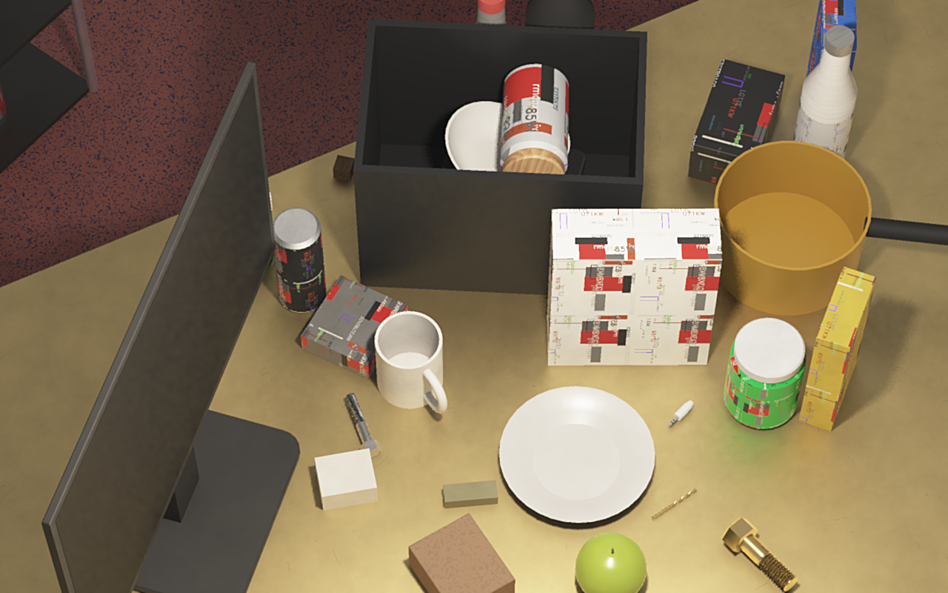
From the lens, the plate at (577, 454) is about 9 ft away.
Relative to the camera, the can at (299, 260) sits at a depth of 9 ft.
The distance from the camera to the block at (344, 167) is 10 ft.
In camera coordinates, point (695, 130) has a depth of 10 ft.
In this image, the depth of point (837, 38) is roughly 9 ft.
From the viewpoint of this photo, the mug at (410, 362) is 9 ft away.
